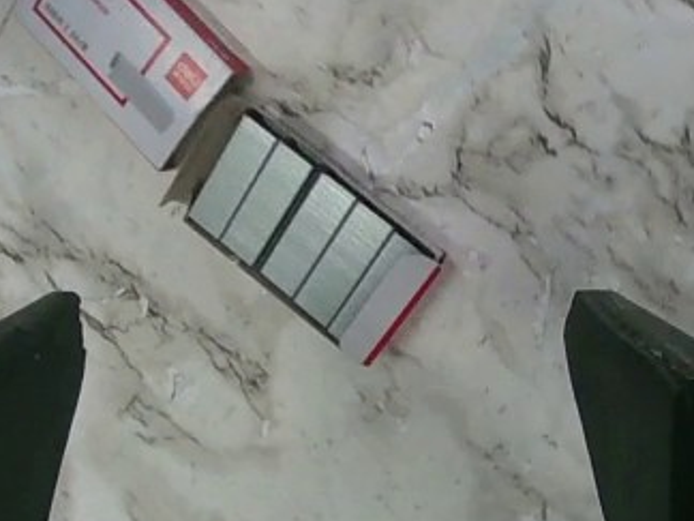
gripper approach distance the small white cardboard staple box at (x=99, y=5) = 11.7 cm
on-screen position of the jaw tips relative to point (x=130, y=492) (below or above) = above
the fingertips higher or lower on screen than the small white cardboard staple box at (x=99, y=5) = lower
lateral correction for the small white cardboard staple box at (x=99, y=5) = left
